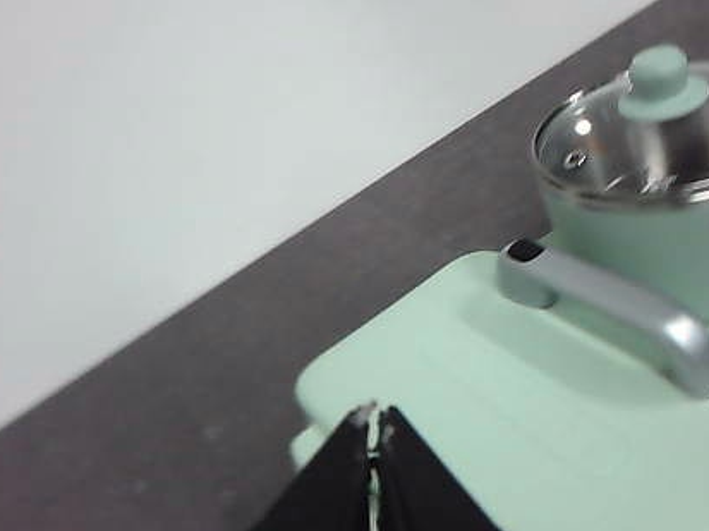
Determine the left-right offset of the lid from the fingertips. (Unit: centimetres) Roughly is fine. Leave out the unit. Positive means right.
17
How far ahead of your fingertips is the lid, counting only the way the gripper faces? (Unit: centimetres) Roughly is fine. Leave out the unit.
33
